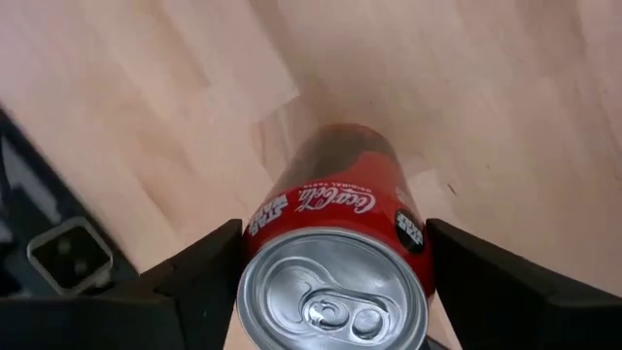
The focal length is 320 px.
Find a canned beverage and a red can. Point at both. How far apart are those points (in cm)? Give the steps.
Canned beverage: at (335, 291), depth: about 8.1 cm
Red can: at (340, 191), depth: about 8.6 cm
Difference in the image plane: about 2.6 cm
Depth difference = 8.6 - 8.1 = 0.5 cm
Total distance = sqrt(difference in the image plane^2 + depth difference^2) = sqrt(2.6^2 + 0.5^2) = 2.6 cm
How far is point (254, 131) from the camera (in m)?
0.202
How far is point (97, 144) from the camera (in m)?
0.225
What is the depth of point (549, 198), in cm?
18.5
